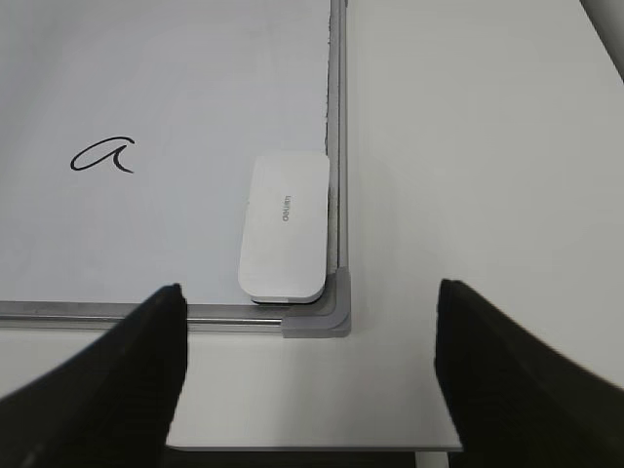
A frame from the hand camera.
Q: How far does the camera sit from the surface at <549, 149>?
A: 41.7 cm from the camera.
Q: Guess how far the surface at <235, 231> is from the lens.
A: Depth: 37.9 cm.
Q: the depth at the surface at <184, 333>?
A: Approximately 11.7 cm.
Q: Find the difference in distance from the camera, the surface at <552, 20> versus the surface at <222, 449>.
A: 22.7 cm behind.
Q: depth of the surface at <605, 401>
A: 7.0 cm, roughly.
